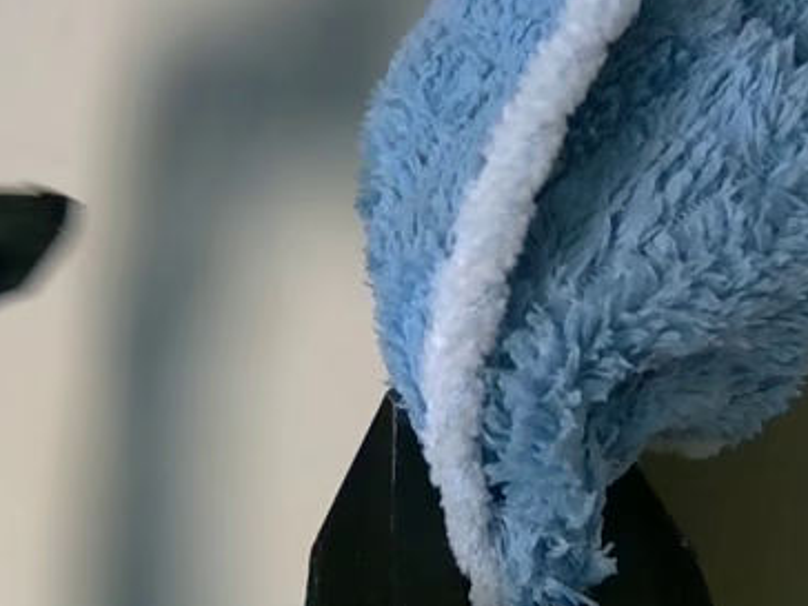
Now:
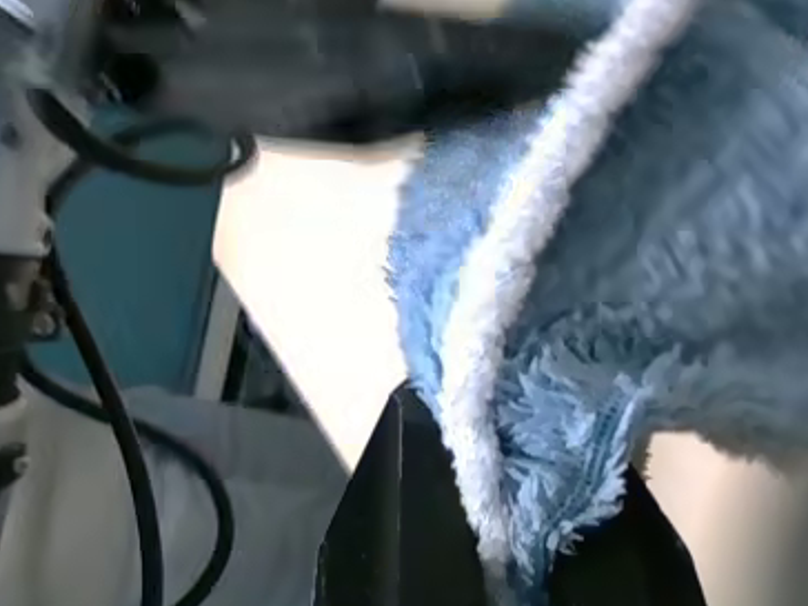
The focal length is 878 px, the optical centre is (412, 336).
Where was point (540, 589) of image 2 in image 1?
on the gripper
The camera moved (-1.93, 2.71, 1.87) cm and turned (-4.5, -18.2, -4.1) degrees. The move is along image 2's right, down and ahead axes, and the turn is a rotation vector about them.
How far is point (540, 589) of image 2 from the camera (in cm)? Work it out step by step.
In image 1: it moves with the camera, so can't triangulate
Depth by eye ≈ 8.6 cm
